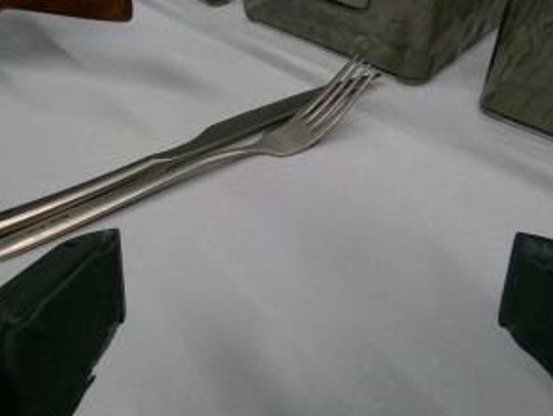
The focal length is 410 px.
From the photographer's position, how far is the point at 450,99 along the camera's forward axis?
205 millimetres

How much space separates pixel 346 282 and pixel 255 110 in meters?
0.109

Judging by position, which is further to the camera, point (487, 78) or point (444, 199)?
point (487, 78)

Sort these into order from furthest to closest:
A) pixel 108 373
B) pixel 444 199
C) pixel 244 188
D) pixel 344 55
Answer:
pixel 344 55 → pixel 244 188 → pixel 444 199 → pixel 108 373

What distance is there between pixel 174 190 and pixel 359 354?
111 mm

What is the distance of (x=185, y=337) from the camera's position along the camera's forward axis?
0.477ft

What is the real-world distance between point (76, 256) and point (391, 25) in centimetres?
19.1

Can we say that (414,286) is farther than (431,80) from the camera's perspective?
No

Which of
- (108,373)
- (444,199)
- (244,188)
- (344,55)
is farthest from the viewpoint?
(344,55)

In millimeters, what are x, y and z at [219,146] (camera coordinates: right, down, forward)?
(-28, -31, 205)

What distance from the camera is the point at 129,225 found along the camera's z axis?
183 mm

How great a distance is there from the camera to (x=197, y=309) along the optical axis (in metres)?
0.152

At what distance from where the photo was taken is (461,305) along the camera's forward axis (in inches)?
5.42

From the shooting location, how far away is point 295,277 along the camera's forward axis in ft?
0.507

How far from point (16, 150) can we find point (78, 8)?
8.7cm

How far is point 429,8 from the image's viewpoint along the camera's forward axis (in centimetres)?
19.2

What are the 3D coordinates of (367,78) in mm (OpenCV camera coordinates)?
(47, -68, 217)

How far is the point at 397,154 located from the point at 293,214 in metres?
0.056

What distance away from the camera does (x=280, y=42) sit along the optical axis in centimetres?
26.2

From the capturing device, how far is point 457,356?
12.8 centimetres

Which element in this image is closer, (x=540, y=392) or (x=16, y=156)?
(x=540, y=392)

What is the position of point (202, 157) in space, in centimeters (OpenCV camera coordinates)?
(-3.6, -2.4, 19.9)

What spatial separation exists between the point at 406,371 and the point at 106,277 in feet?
0.317
